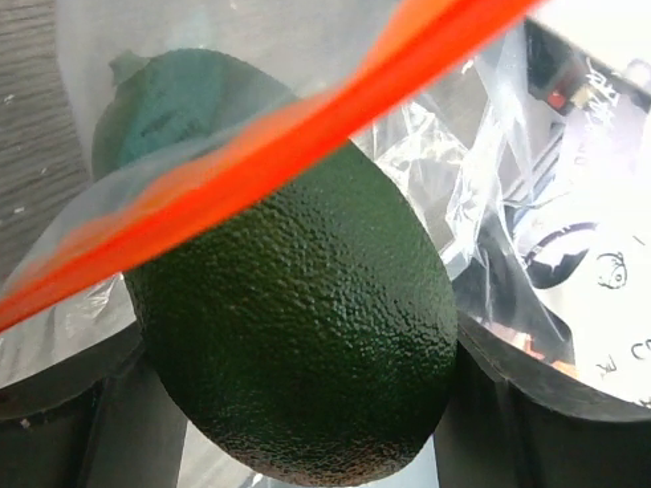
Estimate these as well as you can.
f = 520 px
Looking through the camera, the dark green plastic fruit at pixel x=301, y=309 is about 85 millimetres away.
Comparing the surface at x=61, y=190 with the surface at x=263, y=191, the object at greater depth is the surface at x=61, y=190.
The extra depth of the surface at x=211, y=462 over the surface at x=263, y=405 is 141 millimetres.
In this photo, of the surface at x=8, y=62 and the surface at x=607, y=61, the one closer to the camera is the surface at x=8, y=62.
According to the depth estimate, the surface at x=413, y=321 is 94 millimetres from the camera.
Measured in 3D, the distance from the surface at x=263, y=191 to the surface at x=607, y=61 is 193 millimetres.
